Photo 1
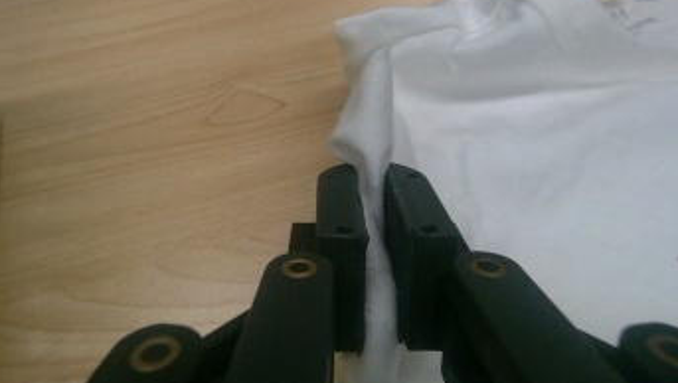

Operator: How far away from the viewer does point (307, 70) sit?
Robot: 173 mm
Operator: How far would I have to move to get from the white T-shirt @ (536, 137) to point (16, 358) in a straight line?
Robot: 183 mm
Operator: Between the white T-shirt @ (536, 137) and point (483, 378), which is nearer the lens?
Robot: point (483, 378)
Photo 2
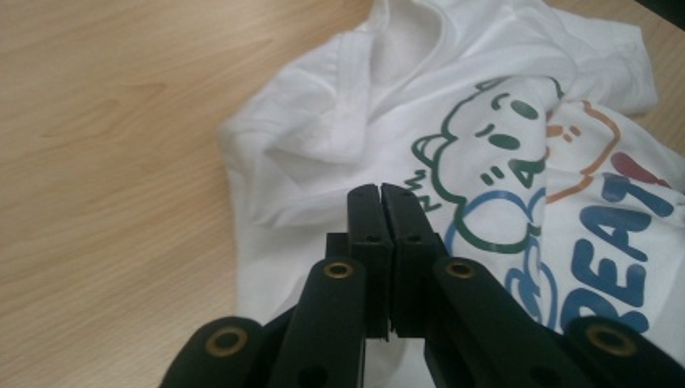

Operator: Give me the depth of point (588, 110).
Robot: 204 mm
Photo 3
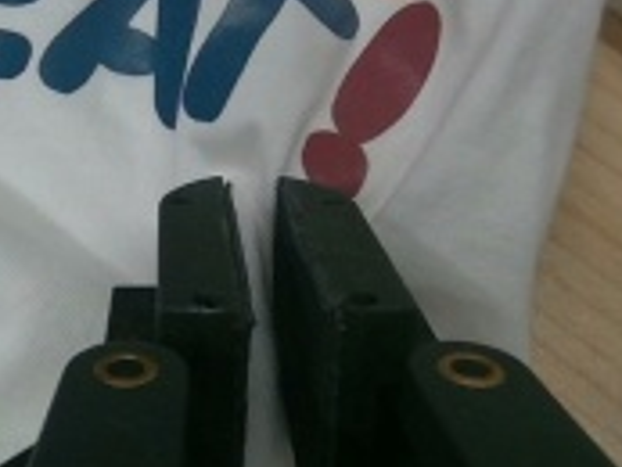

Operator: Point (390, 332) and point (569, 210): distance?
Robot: 63 mm
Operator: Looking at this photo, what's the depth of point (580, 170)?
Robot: 130 mm
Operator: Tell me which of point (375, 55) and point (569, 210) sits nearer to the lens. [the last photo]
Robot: point (375, 55)
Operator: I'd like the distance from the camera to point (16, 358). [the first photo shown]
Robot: 125 mm
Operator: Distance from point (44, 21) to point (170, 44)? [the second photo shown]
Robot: 71 mm
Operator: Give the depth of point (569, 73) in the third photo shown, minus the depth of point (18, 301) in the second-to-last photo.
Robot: -29 mm
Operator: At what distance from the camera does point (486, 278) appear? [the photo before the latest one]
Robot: 67 mm
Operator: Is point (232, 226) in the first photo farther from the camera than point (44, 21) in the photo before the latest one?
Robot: no
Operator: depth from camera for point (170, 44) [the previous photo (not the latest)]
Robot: 208 mm
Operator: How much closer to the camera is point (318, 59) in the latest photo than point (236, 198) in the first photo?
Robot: 45 mm
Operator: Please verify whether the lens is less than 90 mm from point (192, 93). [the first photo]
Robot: no
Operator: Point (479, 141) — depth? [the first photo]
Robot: 153 mm
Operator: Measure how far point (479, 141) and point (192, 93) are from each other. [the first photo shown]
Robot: 111 mm
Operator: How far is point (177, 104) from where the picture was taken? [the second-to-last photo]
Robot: 188 mm
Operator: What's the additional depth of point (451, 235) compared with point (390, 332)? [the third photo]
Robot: 23 mm
